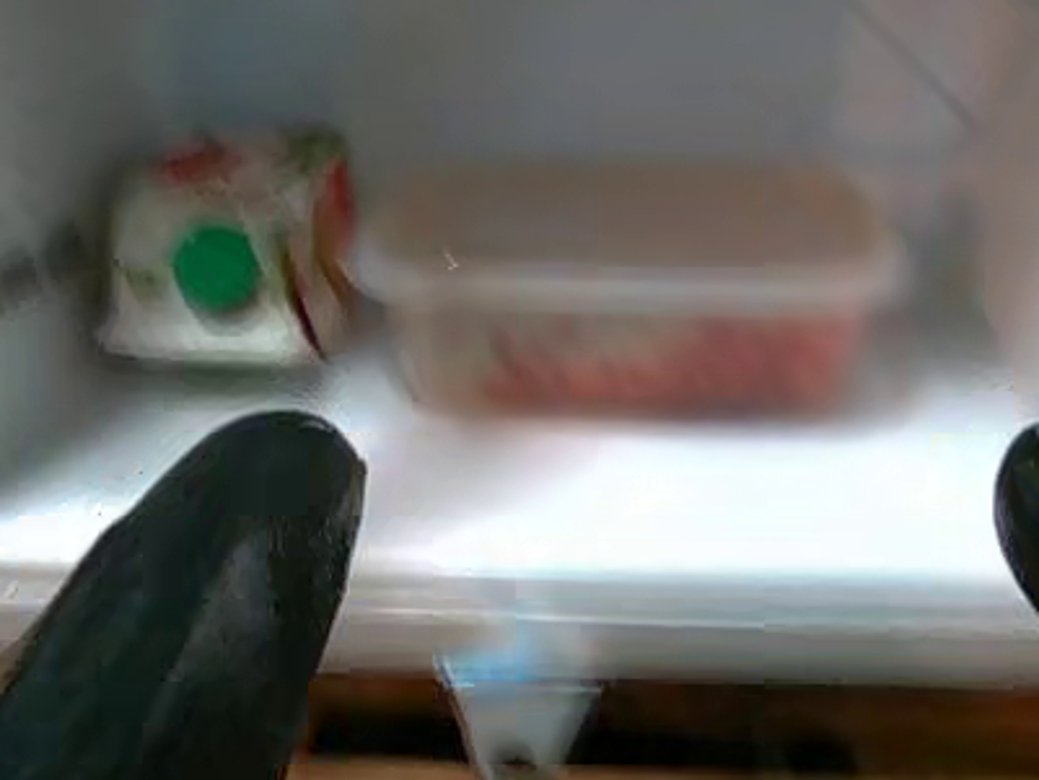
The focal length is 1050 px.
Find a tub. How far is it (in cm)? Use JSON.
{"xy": [625, 288], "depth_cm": 34.2}
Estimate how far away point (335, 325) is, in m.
0.37
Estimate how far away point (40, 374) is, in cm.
35.0
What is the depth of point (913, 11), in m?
0.41
